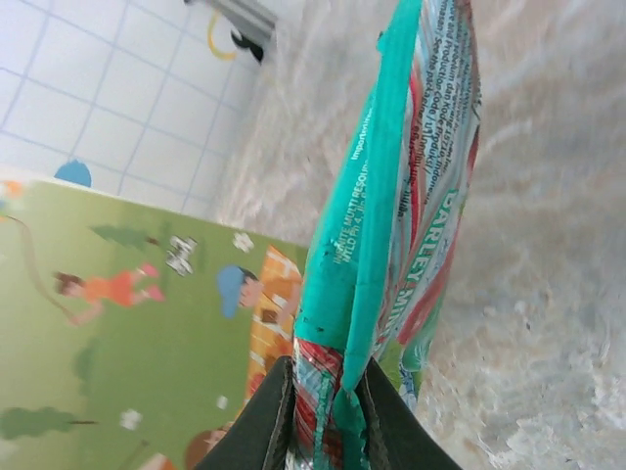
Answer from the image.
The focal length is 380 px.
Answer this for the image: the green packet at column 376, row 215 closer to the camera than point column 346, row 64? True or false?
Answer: True
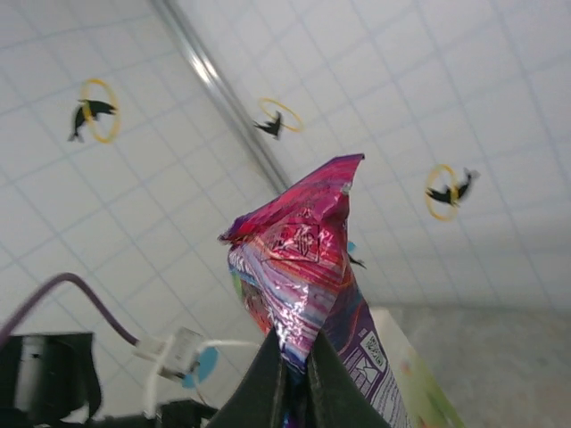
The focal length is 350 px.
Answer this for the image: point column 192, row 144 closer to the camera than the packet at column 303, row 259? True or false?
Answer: False
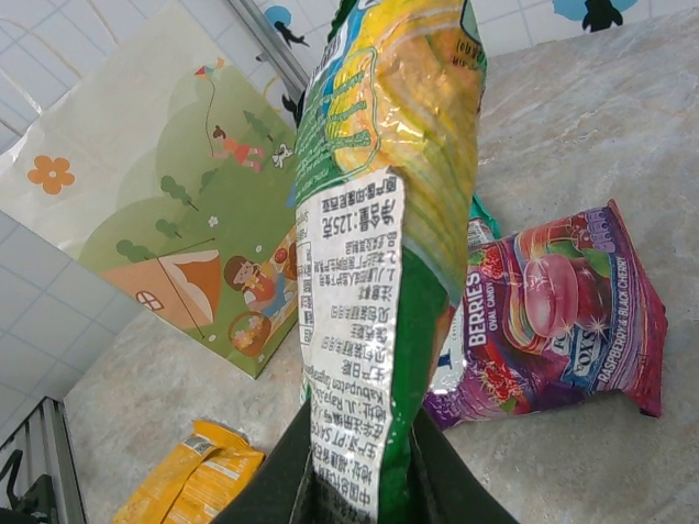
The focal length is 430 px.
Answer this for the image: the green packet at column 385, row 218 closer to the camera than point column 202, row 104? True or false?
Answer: True
